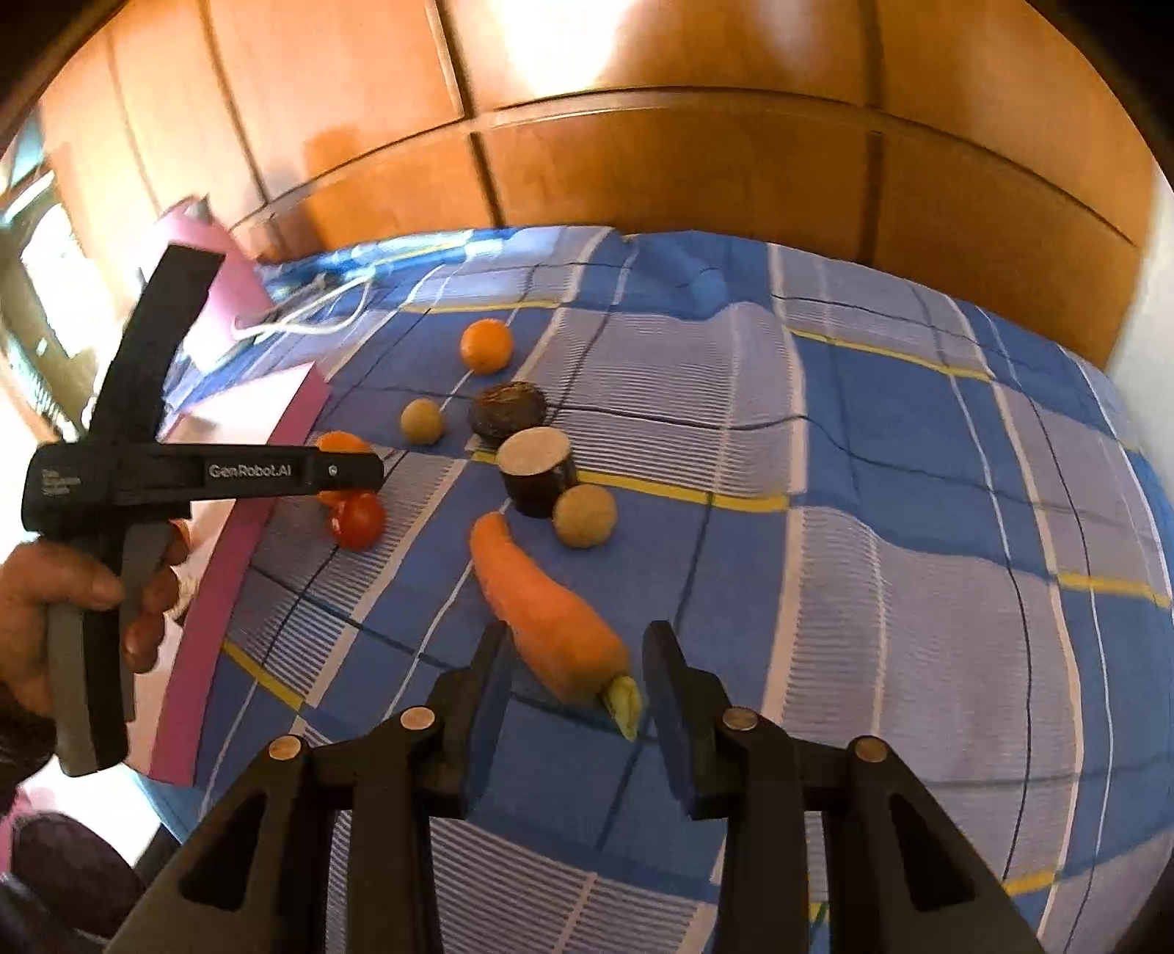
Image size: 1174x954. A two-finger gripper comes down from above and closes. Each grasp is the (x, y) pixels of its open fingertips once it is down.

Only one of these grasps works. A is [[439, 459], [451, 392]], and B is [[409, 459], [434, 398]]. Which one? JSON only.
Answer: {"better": "B", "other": "slips"}

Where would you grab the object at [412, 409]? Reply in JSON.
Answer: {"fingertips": [[418, 462], [441, 393]]}

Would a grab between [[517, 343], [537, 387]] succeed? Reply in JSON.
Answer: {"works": false, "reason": "finger_hits_object"}

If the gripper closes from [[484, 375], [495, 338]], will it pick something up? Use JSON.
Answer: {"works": true}

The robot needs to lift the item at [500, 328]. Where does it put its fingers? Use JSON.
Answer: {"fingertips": [[439, 368], [542, 343]]}

